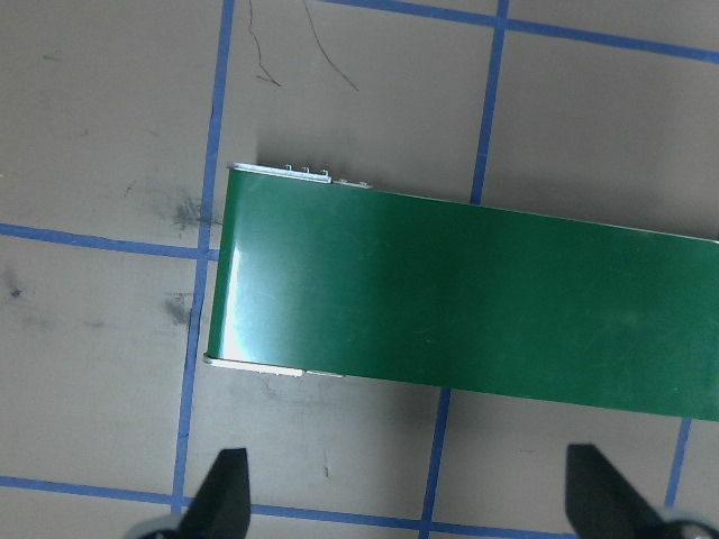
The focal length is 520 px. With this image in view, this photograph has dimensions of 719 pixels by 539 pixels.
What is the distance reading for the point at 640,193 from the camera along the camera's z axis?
487 mm

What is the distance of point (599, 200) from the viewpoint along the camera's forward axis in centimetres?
48.6

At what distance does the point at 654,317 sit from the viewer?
426 millimetres

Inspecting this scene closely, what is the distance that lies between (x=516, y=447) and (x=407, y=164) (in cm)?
29.1

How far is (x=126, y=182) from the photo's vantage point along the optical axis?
467mm

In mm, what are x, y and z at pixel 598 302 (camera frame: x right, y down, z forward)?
(189, 30, 423)

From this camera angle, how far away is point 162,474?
492 millimetres

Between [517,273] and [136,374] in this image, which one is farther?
[136,374]

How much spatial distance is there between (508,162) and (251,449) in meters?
0.362

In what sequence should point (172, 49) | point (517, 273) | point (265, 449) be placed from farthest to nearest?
point (265, 449) → point (172, 49) → point (517, 273)

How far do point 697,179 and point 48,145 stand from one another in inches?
23.47

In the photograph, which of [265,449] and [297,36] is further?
[265,449]

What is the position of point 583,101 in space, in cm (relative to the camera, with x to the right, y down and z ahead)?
(20.0, -15.2, 47.7)

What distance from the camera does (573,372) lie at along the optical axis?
1.398 ft

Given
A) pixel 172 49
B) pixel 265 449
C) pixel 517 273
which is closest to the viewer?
pixel 517 273

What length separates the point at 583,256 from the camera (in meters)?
0.419

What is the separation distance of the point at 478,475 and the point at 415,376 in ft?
0.516

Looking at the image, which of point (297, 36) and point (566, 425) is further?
point (566, 425)

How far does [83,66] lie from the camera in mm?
457

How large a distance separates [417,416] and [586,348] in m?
0.168

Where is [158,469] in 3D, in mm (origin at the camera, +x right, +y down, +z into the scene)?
(-196, 193, 491)

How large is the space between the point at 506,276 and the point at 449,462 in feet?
0.665

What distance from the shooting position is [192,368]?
48.4cm
